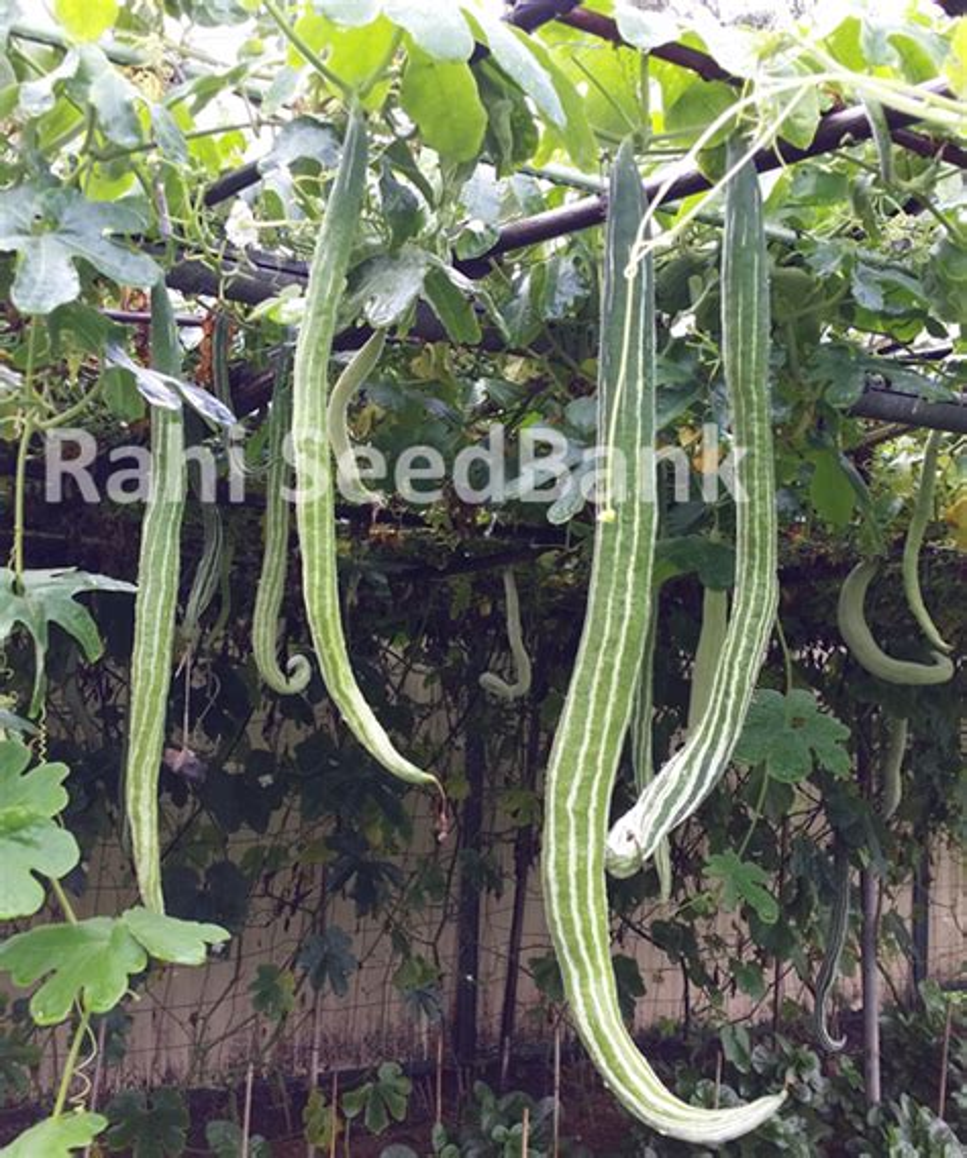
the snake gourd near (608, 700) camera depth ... 1.22 metres
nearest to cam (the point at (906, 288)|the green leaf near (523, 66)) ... The green leaf near (523, 66)
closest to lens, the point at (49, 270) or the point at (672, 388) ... The point at (49, 270)
